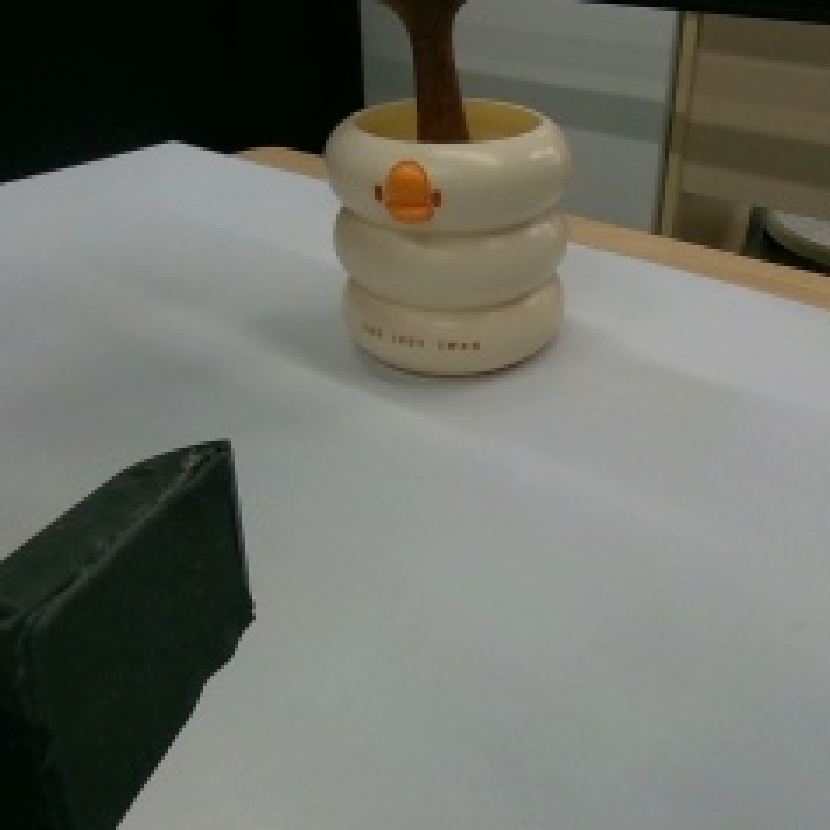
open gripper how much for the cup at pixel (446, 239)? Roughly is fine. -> 97 millimeters
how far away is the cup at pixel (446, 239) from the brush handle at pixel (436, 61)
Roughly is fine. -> 73 millimeters
